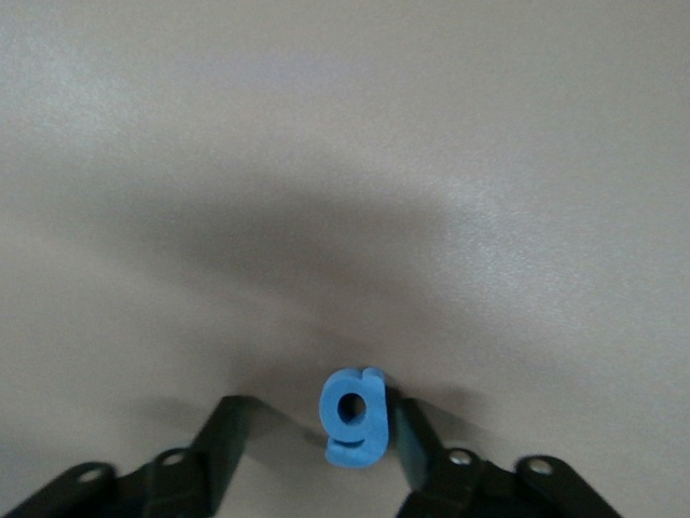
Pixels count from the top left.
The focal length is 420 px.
Please determine how far apart the blue letter @ (353, 417) and the surface at (359, 288) are. Answer in mm. Roughly is fine. Number only. 45
Tell me the distance between the camera and the blue letter @ (353, 417). Answer in mm. Roughly is fine. Number only. 146
Distance between the surface at (520, 433) and the surface at (194, 477) please
Answer in mm. Roughly is fine. Number only. 108
Does the gap between the lens and the surface at (619, 448) exceed 78 mm? Reply YES or NO. YES
depth from camera for the surface at (295, 397)
Answer in mm. Roughly is fine. Number only. 150
How far is the surface at (221, 141) from me, looking through this camera, in mm? Roughly is fine. Number only. 146
Tell me whether the surface at (194, 477) is closer to the camera than the surface at (520, 433). Reply YES or NO. YES
What's the range from the camera to the surface at (642, 38), in mm? Roughly is fine. Number only. 135
